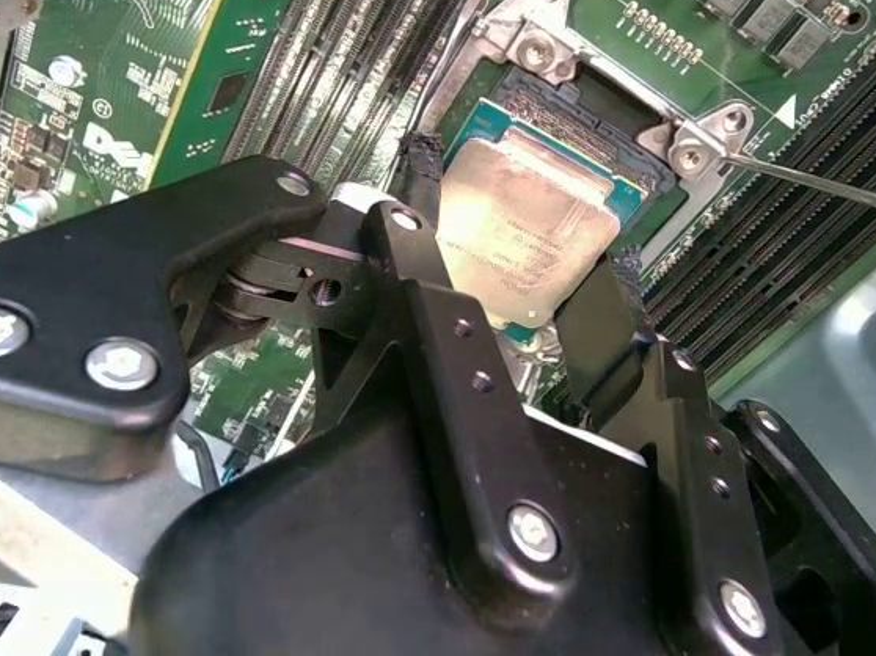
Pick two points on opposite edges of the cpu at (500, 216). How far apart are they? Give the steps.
Actual span ≈ 4.3 cm
Edges: (440, 181), (590, 269)
Span in pixels = √((590 - 440)² + (269 - 181)²) = 174 px
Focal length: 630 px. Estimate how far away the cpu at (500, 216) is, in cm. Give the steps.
Distance = focal length · actual span / span in pixels = 630 · 4.3 / 174 = 15.6 cm
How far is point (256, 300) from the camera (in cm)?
10.0
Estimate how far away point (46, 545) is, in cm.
5.6
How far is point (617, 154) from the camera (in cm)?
15.8
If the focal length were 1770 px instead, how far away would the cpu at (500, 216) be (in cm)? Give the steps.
Distance = focal length · actual span / span in pixels = 1770 · 4.3 / 174 = 43.7 cm
